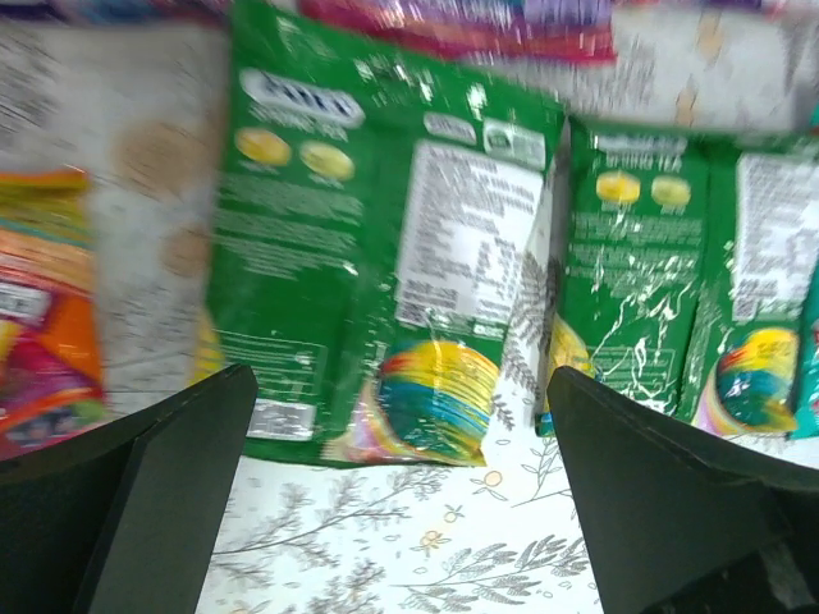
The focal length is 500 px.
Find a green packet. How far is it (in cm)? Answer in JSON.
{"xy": [381, 188], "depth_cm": 19.0}
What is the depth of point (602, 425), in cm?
11.2
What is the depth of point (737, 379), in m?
0.229
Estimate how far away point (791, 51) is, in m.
0.240
